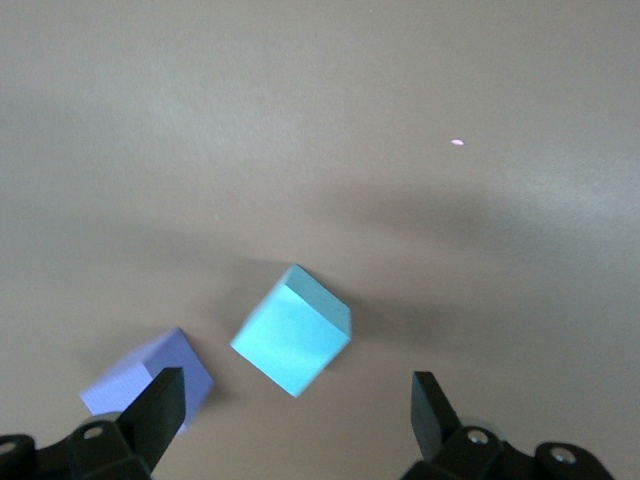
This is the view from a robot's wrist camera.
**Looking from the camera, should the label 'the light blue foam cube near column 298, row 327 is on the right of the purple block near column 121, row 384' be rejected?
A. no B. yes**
A. no

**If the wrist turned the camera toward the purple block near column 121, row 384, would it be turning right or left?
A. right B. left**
B. left

